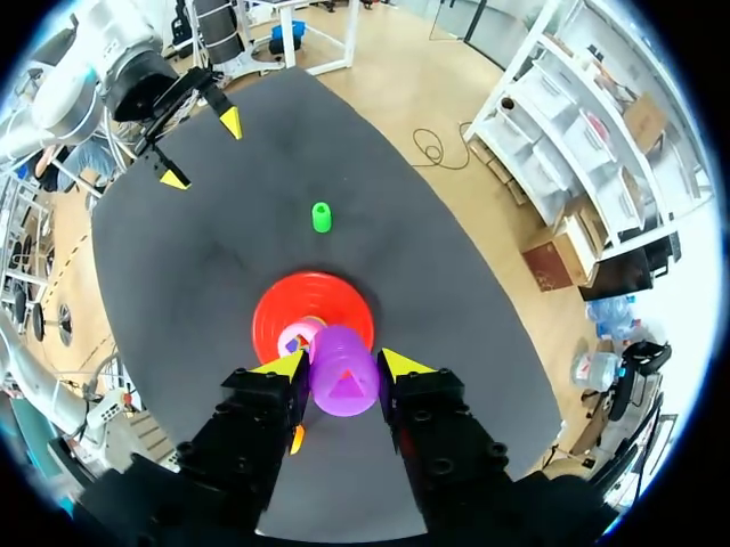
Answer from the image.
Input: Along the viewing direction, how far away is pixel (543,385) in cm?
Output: 33.4
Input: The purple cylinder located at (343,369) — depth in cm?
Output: 9.6
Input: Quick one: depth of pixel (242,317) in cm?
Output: 32.8
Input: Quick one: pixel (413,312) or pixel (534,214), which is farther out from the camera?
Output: pixel (534,214)
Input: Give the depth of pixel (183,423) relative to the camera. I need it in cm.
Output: 28.0
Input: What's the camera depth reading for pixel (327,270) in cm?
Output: 35.0
